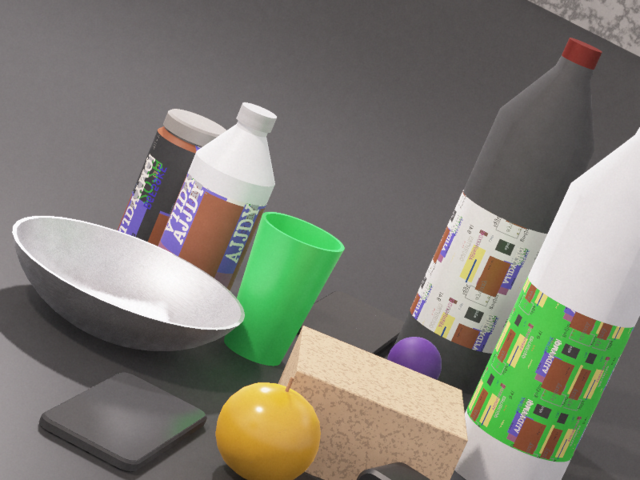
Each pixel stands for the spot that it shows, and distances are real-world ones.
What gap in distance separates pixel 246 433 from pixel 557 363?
0.284 m

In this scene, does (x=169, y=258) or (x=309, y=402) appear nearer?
(x=309, y=402)

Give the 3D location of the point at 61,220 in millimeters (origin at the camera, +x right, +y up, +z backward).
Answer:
(-202, 15, -1553)

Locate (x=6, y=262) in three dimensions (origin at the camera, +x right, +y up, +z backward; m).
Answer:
(-0.244, -0.017, -1.545)

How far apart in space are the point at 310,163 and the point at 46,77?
333 millimetres

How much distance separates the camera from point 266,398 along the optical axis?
1304mm

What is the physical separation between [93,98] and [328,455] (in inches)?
35.64

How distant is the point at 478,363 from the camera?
1.705m

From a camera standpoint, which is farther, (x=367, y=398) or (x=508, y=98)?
(x=508, y=98)

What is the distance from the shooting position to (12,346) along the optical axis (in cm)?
138.1

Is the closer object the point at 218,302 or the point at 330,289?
the point at 218,302

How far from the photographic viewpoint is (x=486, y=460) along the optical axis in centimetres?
149.4

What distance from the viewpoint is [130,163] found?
1.986 metres

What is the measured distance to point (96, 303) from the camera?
141.1 cm

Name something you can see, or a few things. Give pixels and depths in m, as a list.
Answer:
- phone (354, 322): 1.746 m
- bowl (124, 285): 1.567 m

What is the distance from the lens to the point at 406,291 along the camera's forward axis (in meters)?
1.952

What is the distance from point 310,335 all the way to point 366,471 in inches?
6.38

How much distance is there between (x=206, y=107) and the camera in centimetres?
238.1
